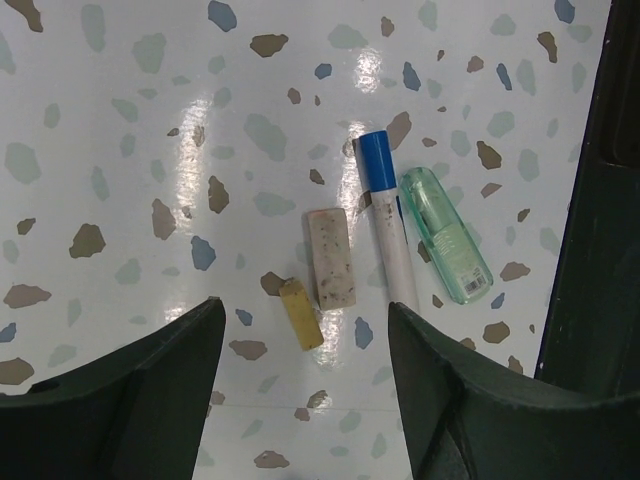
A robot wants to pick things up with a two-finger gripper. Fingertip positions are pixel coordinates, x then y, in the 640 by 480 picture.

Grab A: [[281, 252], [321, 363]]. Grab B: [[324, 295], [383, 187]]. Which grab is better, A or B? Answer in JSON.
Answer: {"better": "A", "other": "finger_hits_object"}

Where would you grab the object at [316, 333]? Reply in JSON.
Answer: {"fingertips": [[269, 322], [329, 298]]}

